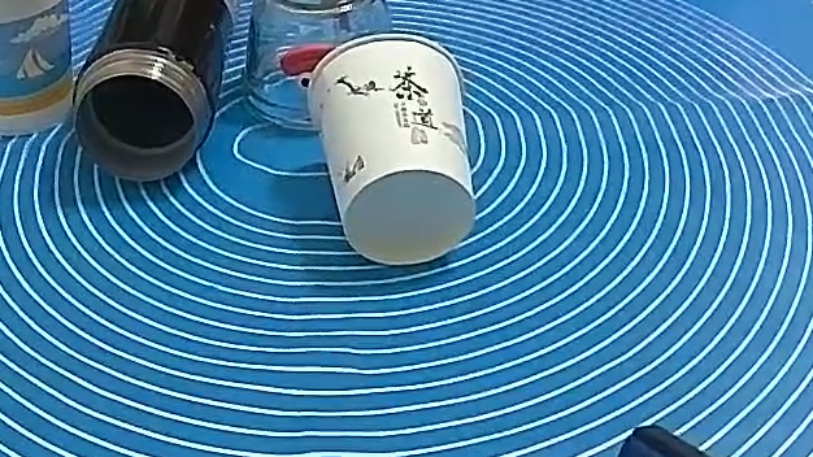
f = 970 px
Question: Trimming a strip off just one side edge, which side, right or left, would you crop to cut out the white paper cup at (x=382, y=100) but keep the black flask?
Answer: right

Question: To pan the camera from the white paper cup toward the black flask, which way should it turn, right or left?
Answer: left

